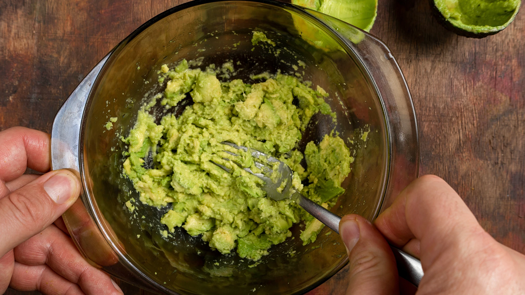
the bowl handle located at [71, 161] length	0.09 metres
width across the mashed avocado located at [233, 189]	0.13 metres
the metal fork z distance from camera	0.21 metres
